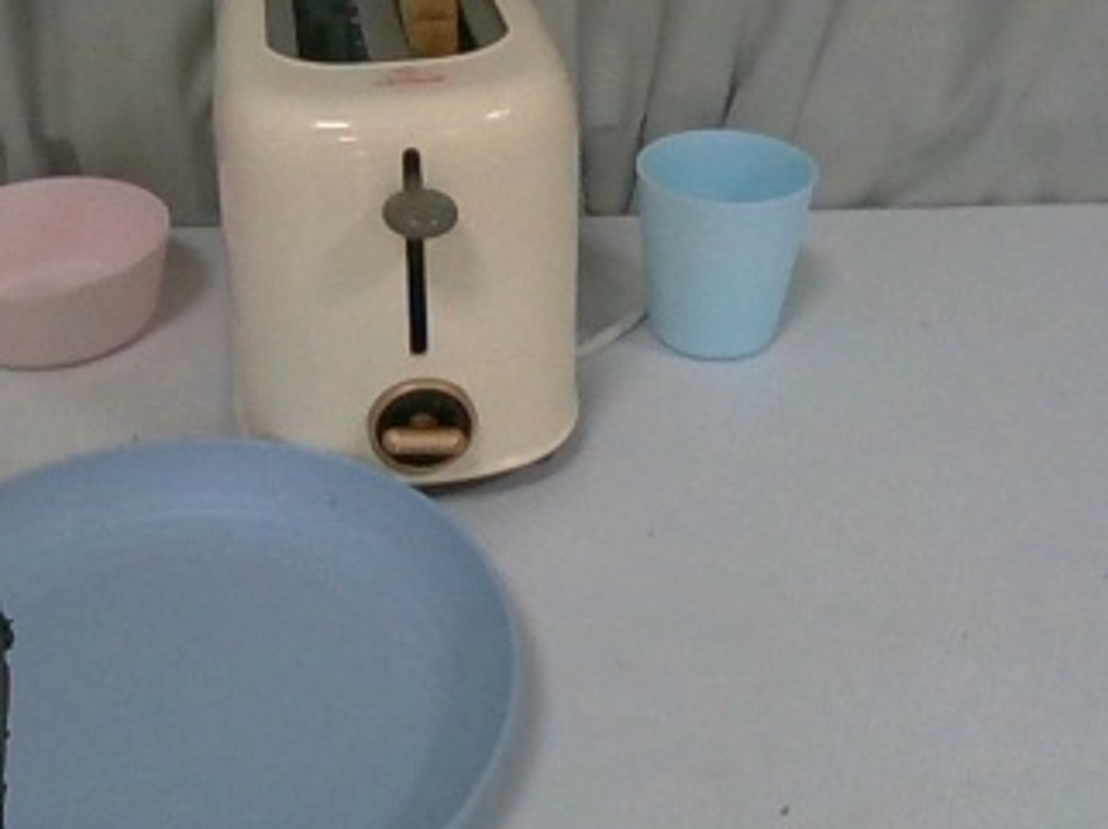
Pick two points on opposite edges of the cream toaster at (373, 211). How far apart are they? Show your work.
Real span ≈ 12.6 cm
Opposite edges: (221, 211), (576, 211)
Span in the image = 576 - 221 = 355 px
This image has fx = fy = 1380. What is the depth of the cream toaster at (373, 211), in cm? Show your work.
Distance = focal length × real span / span in the image = 1380 × 12.6 / 355 = 49.0 cm
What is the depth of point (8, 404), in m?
0.60
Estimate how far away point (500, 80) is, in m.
0.47
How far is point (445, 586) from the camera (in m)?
0.46
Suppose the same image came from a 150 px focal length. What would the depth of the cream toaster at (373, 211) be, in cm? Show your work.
Distance = focal length × real span / span in the image = 150 × 12.6 / 355 = 5.3 cm
